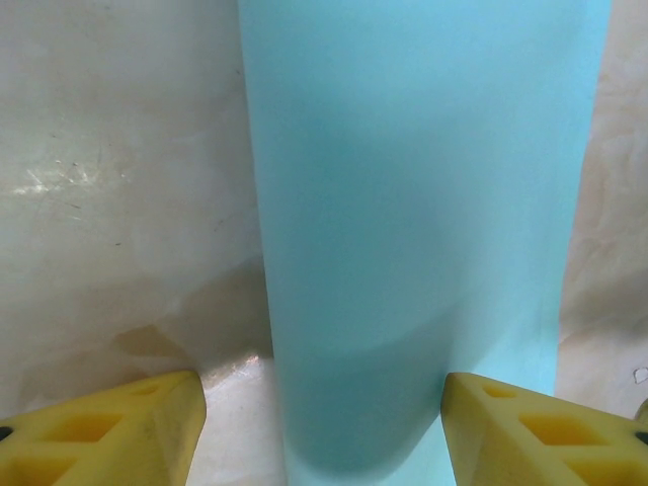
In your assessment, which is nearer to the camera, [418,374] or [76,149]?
[76,149]

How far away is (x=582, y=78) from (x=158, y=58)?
103 millimetres

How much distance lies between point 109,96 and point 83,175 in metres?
0.015

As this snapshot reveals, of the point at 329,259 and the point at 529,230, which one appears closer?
the point at 329,259

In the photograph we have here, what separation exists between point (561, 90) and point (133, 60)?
3.92 inches

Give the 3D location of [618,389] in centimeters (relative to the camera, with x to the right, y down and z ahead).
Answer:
(11.3, 5.4, 14.8)

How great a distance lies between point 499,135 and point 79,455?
0.342 ft

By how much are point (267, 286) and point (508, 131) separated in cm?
6.9

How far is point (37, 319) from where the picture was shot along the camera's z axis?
0.078 meters

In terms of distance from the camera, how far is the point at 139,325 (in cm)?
8.4

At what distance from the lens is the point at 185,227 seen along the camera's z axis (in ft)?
0.269

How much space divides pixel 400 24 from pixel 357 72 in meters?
0.013

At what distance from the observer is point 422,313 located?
3.89 inches

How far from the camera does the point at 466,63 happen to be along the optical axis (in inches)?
3.39

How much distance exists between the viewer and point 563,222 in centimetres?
11.4

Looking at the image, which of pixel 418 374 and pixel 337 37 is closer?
pixel 337 37

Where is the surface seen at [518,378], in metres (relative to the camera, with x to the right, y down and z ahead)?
(0.062, 0.041, 0.122)

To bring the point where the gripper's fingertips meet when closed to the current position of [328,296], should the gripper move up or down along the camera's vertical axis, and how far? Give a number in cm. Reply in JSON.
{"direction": "up", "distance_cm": 2.3}

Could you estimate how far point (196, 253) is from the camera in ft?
0.276

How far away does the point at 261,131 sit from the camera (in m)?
0.079

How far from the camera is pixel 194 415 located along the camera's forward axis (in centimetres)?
9.1

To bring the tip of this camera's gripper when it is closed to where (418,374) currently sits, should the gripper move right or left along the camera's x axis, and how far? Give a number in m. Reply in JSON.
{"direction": "right", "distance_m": 0.025}

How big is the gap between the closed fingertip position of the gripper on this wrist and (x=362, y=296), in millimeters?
25

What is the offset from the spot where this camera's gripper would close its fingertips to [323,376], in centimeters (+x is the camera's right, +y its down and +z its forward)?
(0.1, -0.3, 0.2)

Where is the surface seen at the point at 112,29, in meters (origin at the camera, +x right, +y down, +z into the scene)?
(-0.036, -0.038, 0.069)
